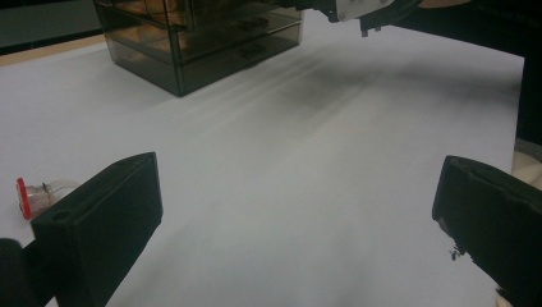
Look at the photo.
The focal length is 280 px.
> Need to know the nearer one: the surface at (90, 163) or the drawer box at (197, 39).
surface at (90, 163)
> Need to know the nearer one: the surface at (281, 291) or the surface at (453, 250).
surface at (281, 291)
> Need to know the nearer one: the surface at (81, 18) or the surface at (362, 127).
surface at (362, 127)
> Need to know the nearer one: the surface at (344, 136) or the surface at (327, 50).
surface at (344, 136)
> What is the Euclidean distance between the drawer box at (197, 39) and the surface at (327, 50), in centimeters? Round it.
22
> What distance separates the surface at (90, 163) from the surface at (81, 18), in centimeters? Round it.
174
